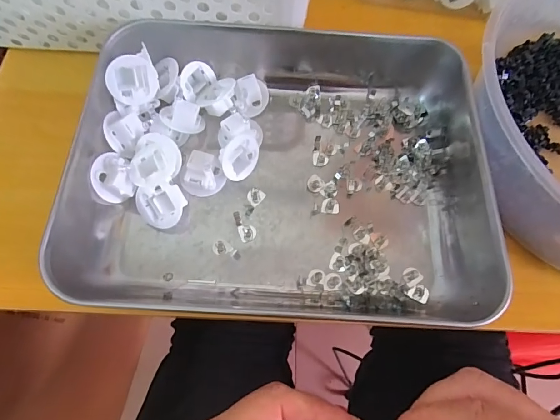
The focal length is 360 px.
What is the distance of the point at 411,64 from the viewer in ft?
0.93

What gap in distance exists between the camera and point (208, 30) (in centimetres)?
27.3

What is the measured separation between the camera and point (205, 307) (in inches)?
9.04

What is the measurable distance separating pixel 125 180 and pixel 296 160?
0.388ft

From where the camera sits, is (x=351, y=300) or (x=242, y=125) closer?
(x=351, y=300)

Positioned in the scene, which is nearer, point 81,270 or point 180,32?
point 81,270

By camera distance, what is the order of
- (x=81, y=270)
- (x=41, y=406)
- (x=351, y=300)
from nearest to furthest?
(x=81, y=270) → (x=351, y=300) → (x=41, y=406)

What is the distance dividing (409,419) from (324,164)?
0.17 meters

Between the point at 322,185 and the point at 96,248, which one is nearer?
the point at 96,248

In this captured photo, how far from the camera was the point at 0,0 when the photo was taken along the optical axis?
0.25 m

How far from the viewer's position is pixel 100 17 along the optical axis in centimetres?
25.8

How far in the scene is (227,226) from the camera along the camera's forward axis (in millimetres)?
246

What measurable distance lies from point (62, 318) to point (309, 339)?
1.419 feet

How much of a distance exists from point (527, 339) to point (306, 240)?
53.9cm

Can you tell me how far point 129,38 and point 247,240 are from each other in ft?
0.54

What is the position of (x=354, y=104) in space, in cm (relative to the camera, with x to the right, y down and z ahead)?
(6.0, -8.4, 29.0)

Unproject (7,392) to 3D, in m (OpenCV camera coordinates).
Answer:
(-0.251, 0.167, 0.333)

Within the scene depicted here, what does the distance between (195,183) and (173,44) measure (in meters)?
0.11

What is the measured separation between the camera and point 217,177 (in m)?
0.26

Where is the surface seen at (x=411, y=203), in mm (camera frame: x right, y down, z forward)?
(94, -5, 260)

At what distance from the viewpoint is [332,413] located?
16.3cm

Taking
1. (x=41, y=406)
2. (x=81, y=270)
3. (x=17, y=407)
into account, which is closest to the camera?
(x=81, y=270)

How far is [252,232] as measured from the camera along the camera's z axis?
245 millimetres
